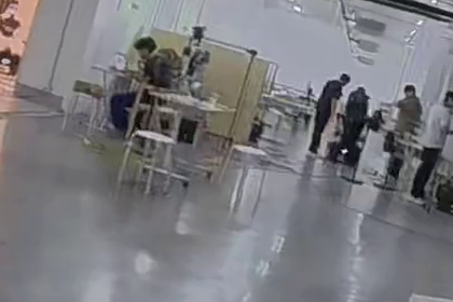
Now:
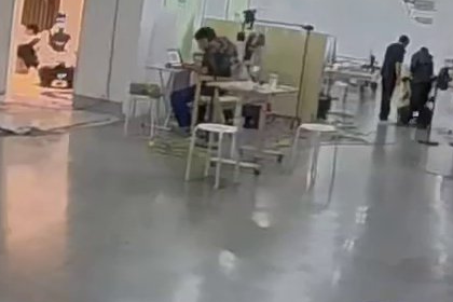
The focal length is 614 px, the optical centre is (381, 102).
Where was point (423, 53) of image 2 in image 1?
[360, 93]
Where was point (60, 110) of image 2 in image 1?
[1, 95]
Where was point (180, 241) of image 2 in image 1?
[103, 238]
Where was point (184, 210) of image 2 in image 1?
[111, 210]
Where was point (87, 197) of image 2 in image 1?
[18, 184]
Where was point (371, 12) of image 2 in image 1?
[316, 45]
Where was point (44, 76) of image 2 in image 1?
out of view
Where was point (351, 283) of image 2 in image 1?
out of view
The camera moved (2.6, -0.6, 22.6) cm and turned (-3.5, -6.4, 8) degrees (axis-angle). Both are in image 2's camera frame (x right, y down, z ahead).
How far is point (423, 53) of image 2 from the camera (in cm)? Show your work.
Same point in image 1: (360, 93)
Lens distortion: small
Corrected for the turn = (360, 93) rotated by (3.5, 6.4, -8) degrees = (425, 54)
Parallax in x = 425 − 423 = 2 px, too small to triangulate
Depth ≈ 754.8 cm
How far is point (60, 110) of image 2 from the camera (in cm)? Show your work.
Same point in image 1: (1, 95)
Lens distortion: too large to triangulate
Depth ≈ 641.9 cm
